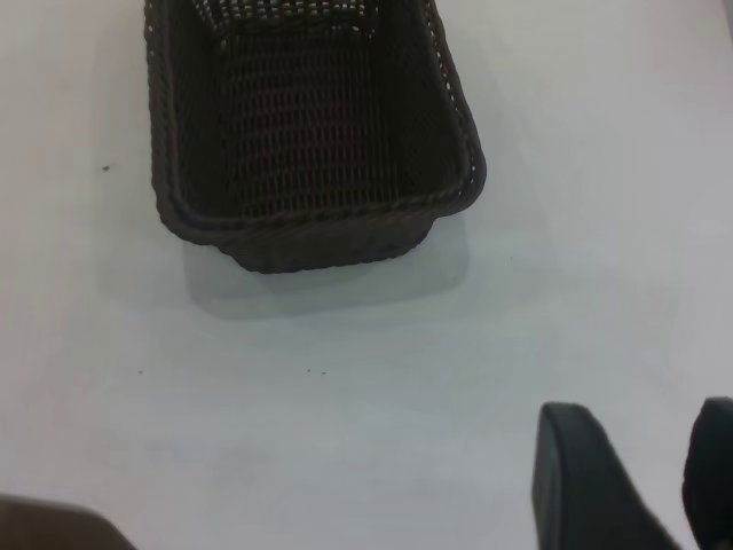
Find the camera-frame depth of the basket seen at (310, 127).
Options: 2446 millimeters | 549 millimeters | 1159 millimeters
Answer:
549 millimeters
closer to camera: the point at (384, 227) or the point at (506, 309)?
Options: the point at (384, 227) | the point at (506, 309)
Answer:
the point at (384, 227)
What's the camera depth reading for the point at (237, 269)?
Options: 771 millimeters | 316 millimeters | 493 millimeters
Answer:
493 millimeters
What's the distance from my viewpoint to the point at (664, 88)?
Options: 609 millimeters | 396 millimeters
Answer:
609 millimeters
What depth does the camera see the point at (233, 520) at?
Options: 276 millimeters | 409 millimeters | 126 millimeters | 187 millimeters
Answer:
409 millimeters
